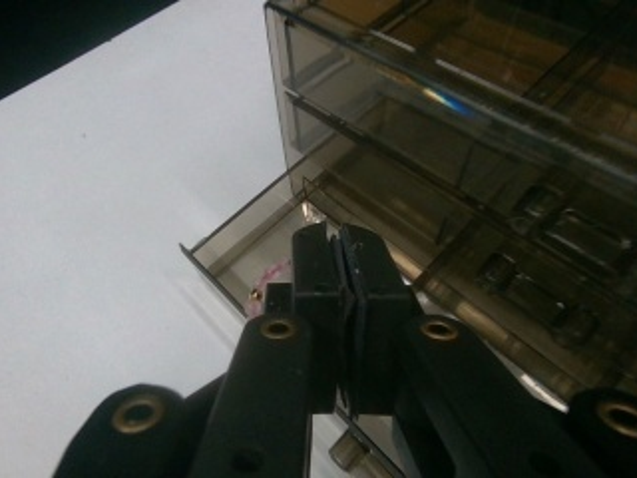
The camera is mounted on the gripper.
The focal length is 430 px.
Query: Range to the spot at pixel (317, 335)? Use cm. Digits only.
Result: 7.9
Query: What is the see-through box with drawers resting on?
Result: It is resting on a white surface.
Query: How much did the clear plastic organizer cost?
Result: Can't tell from the photo.
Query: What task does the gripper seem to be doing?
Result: It seems to be opening or closing a drawer, or handling something in it.
